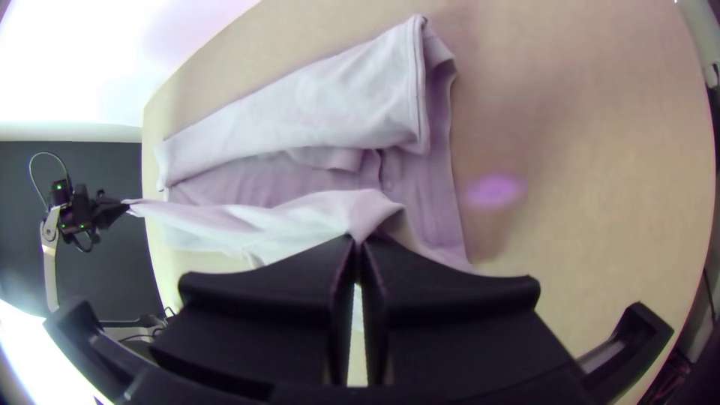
How far is it from the shirt located at (316, 112) over to the surface at (510, 241), in cm? No need to be exact. Just the number.
18
Now find how far the surface at (179, 103) is from the surface at (305, 141). In cm, please. No need to be exact. Just the number.
40
distance from camera to the surface at (436, 161), in cm? No need to be exact. Just the number.
18
Which of the two, the surface at (510, 241) or the shirt located at (316, 112), is further from the camera?
shirt located at (316, 112)
